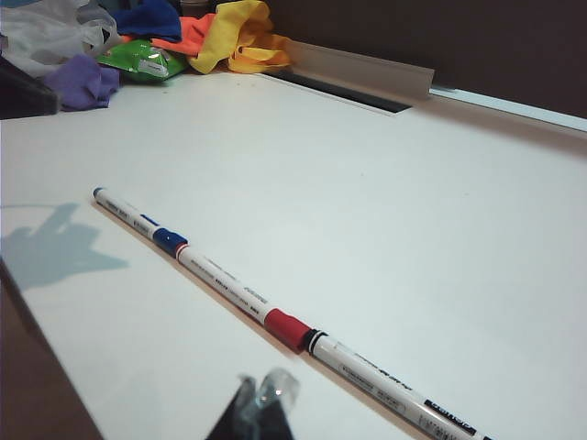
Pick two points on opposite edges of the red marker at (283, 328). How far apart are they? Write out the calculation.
Actual span ≈ 1.9 cm
Edges: (277, 339), (292, 316)
Apparent span = √((292 - 277)² + (339 - 316)²) = 27 px
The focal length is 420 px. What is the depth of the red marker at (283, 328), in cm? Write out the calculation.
Depth = focal length · actual span / apparent span = 420 · 1.9 / 27 = 29.6 cm
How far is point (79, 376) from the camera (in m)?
0.260
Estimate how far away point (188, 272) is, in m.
0.343
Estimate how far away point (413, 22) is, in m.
0.722
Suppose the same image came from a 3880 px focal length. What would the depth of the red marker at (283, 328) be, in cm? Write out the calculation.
Depth = focal length · actual span / apparent span = 3880 · 1.9 / 27 = 273.0 cm
